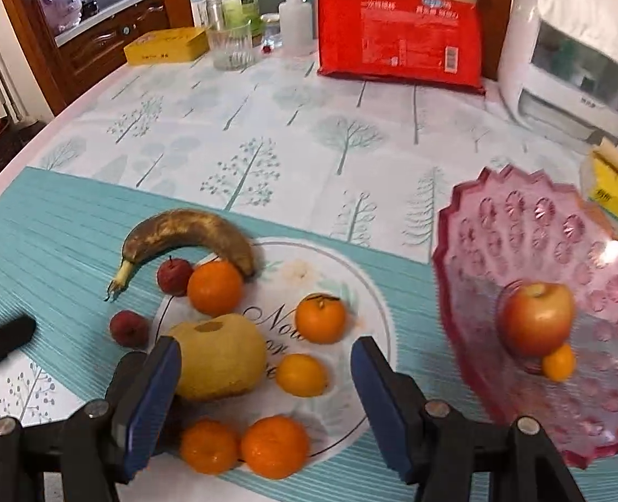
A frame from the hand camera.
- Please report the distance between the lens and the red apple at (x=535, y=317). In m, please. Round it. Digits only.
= 0.21
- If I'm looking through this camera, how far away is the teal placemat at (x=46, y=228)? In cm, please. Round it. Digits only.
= 32
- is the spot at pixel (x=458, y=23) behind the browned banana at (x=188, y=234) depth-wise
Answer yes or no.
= yes
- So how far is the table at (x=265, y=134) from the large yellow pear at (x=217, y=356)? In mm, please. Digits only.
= 308
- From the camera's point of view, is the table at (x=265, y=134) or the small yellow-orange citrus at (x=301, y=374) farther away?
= table
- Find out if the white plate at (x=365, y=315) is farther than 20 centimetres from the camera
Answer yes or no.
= yes
